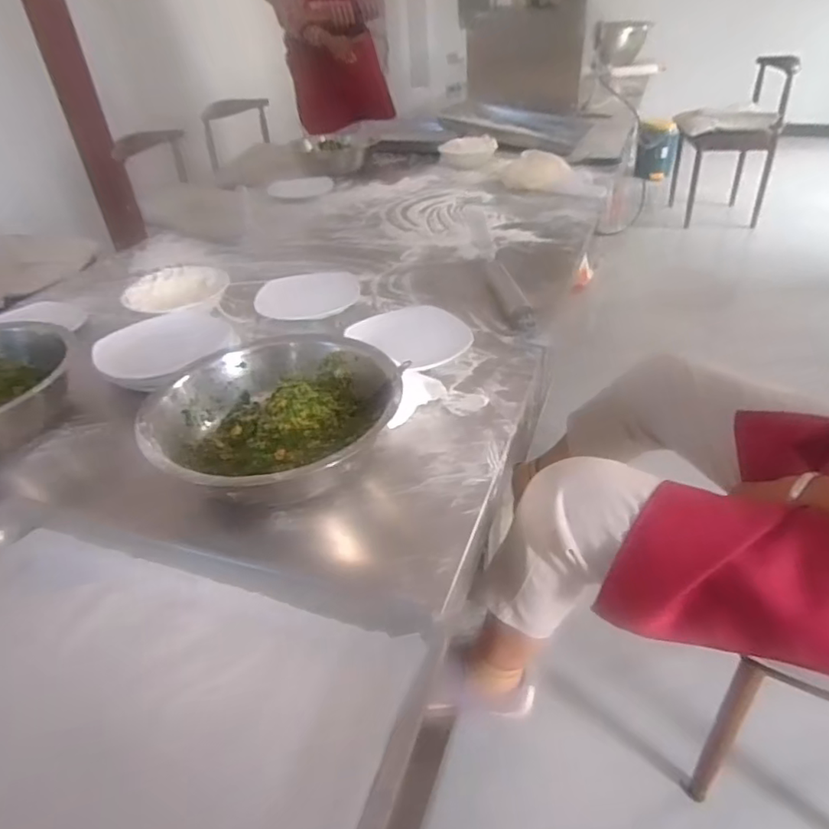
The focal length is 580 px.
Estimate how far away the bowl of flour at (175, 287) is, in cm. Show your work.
Edge pixels: (120, 297), (229, 282)
True size ~ 19.4 cm
Size in the image = sqrt((229 - 120)**2 + (297 - 282)**2) = 110 px
Depth = focal length * true size / size in the image = 580 * 19.4 / 110 = 102.3 cm
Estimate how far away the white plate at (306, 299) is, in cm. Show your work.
Edge pixels: (253, 304), (360, 290)
True size ~ 19.5 cm
Size in the image = sqrt((360 - 253)**2 + (304 - 290)**2) = 108 px
Depth = focal length * true size / size in the image = 580 * 19.5 / 108 = 104.7 cm
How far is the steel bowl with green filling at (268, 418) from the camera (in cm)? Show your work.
Edge pixels: (145, 458), (402, 376)
True size ~ 31.5 cm
Size in the image = sqrt((402 - 145)**2 + (458 - 376)**2) = 270 px
Depth = focal length * true size / size in the image = 580 * 31.5 / 270 = 67.7 cm
